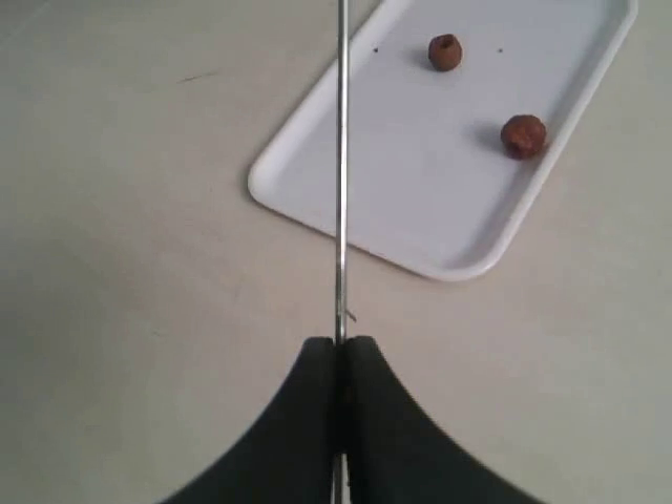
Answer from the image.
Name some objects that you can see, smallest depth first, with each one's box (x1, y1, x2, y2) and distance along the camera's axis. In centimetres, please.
1. small brown ball: [501, 114, 547, 160]; 31.5 cm
2. white plastic tray: [249, 0, 637, 280]; 33.6 cm
3. small brown ball: [428, 34, 463, 71]; 37.7 cm

